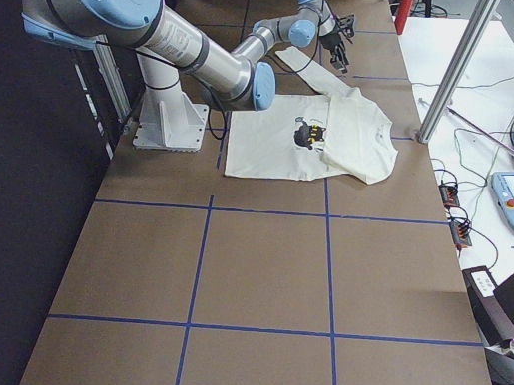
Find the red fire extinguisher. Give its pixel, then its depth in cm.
(405, 4), 197.1 cm
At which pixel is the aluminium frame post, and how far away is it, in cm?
(487, 4), 101.4 cm
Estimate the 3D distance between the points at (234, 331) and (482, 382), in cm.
64.9
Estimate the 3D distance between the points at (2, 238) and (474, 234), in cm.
145.6
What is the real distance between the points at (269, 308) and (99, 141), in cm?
89.9
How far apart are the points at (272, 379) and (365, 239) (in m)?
0.523
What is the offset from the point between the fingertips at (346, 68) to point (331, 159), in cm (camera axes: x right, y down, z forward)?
-6.7, 35.6, -5.1
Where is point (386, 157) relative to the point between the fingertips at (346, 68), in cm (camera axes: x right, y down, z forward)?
14.5, 34.3, -2.1
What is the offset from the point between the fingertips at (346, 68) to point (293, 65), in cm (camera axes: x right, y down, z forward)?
-17.2, -14.9, 32.3
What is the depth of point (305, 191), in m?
1.299
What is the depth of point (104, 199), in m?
1.266
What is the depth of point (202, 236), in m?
1.188
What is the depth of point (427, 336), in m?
1.004
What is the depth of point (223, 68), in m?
0.817
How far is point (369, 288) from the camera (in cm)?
108.5
